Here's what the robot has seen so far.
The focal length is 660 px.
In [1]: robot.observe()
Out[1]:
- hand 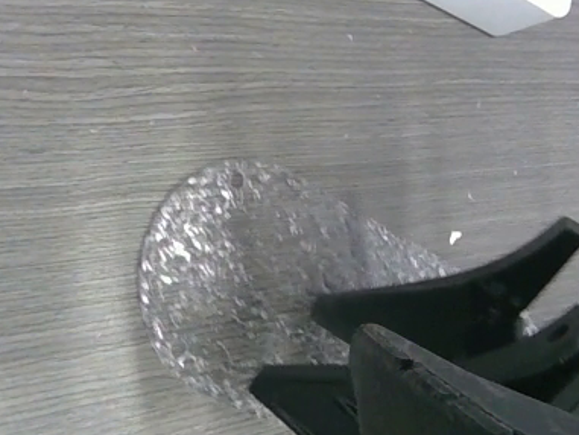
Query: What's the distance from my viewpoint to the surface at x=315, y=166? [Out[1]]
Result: The surface at x=315, y=166 has a depth from the camera of 0.348 m.
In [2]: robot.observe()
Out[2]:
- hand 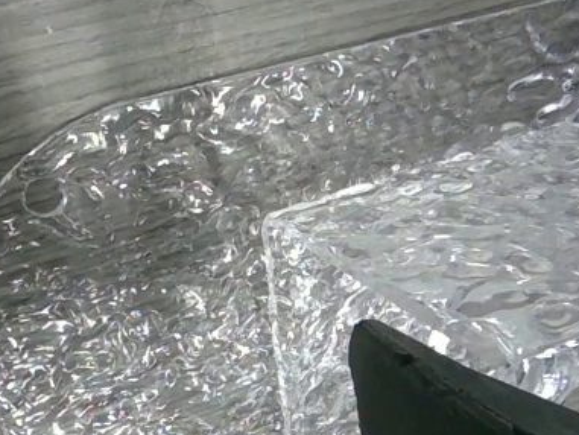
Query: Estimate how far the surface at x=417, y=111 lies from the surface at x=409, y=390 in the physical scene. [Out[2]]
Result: In the real scene, the surface at x=409, y=390 and the surface at x=417, y=111 are separated by 0.100 m, point to point.
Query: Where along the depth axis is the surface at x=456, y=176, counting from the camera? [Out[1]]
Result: The distance between the lens and the surface at x=456, y=176 is 0.411 m.
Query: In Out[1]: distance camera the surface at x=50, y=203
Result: The distance from the camera to the surface at x=50, y=203 is 0.263 m.
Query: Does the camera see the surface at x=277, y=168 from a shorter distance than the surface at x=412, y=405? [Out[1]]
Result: No
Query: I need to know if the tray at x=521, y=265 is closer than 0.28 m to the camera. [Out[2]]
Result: Yes
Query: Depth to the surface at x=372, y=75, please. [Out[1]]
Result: The surface at x=372, y=75 sits 0.374 m from the camera.
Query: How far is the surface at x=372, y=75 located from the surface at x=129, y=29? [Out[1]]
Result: The surface at x=372, y=75 and the surface at x=129, y=29 are 0.142 m apart.
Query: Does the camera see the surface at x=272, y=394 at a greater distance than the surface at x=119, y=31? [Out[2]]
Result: Yes
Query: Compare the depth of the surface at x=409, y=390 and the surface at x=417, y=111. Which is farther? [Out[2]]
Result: As for the surface at x=409, y=390 and the surface at x=417, y=111, the farther away is the surface at x=417, y=111.
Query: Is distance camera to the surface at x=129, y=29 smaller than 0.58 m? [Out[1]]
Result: Yes
